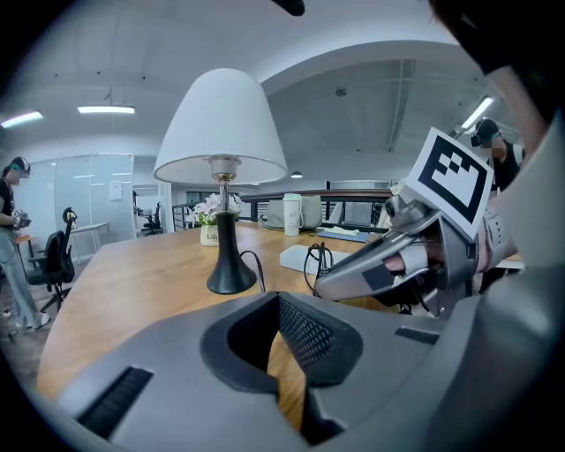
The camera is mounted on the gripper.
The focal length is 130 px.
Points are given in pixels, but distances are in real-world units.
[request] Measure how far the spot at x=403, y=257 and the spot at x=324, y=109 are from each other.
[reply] 368cm
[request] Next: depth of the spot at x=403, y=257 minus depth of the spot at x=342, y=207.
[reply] -533cm
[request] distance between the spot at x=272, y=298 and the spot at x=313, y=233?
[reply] 58cm
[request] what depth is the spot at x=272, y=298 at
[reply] 9cm
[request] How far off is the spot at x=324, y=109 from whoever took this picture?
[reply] 241cm
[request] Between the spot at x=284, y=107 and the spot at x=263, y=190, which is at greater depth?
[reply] The spot at x=263, y=190
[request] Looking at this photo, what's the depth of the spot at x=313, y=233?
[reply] 65cm
